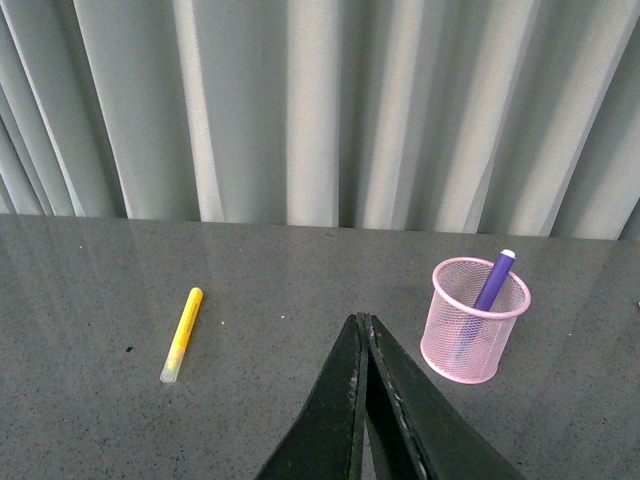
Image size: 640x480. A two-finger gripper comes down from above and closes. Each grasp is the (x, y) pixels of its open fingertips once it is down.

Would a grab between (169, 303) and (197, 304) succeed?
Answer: No

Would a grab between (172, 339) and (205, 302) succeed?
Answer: No

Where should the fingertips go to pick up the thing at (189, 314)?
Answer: [[171, 330], [201, 330]]

